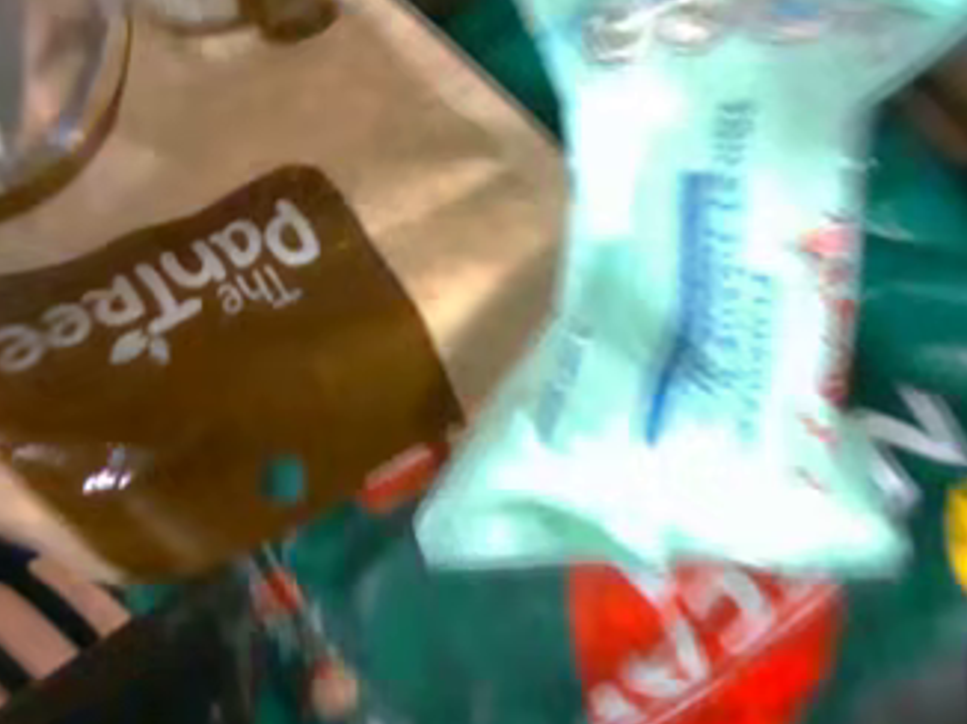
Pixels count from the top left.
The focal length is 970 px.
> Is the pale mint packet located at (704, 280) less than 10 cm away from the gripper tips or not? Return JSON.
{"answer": true}
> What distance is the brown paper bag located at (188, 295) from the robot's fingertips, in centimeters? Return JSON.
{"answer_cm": 11.6}
